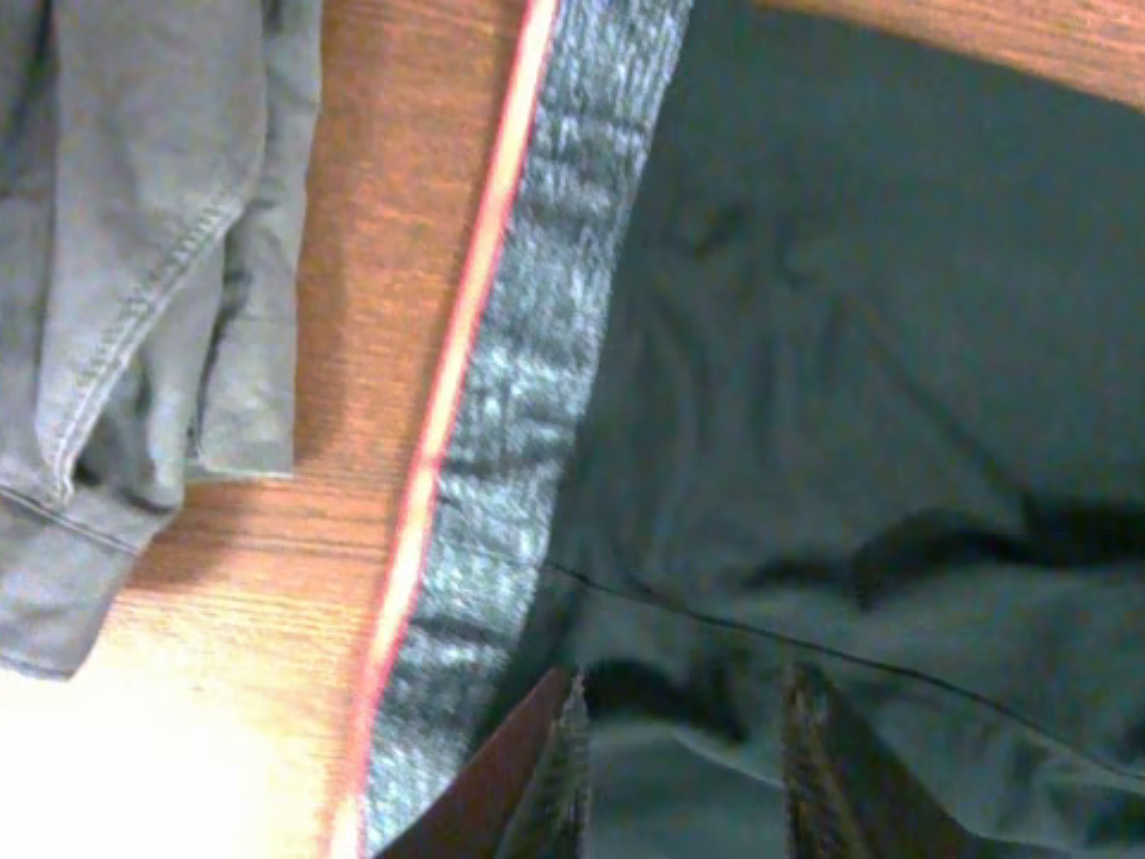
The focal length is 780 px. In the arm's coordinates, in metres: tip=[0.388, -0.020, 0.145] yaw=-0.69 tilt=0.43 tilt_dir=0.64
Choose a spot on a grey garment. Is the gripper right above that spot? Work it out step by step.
Grey garment: pixel (120, 110)
Where the gripper would land: (637, 517)
Offset right in the picture ~ -0.127 m
Offset up in the picture ~ 0.107 m
Picture right, in the arm's axes = (cos(yaw), sin(yaw)) = (cos(-0.69), sin(-0.69)) = (0.771, -0.637)
Picture up, in the arm's axes = (-sin(yaw), cos(yaw)) = (0.637, 0.771)
Move = offset right * picture right + offset up * picture up = -0.127 * (0.771, -0.637) + 0.107 * (0.637, 0.771) = (-0.030, 0.163) m
Target = tip + move = (0.388, -0.020) + (-0.030, 0.163) = (0.358, 0.143) m
Distance to move = sqrt((-0.030)**2 + 0.163**2) = 0.166 m
Lined up (within 0.02 m)? 0.166 >= 0.02, so no
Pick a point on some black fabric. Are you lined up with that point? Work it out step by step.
Black fabric: pixel (1014, 442)
Where the gripper would land: (637, 517)
Offset right in the picture ~ 0.128 m
Offset up in the picture ~ 0.024 m
Picture right, in the arm's axes = (cos(yaw), sin(yaw)) = (cos(-0.69), sin(-0.69)) = (0.771, -0.637)
Picture up, in the arm's axes = (-sin(yaw), cos(yaw)) = (0.637, 0.771)
Move = offset right * picture right + offset up * picture up = 0.128 * (0.771, -0.637) + 0.024 * (0.637, 0.771) = (0.114, -0.063) m
Target = tip + move = (0.388, -0.020) + (0.114, -0.063) = (0.502, -0.083) m
Distance to move = sqrt(0.114**2 + (-0.063)**2) = 0.130 m
Lined up (within 0.02 m)? 0.130 >= 0.02, so no
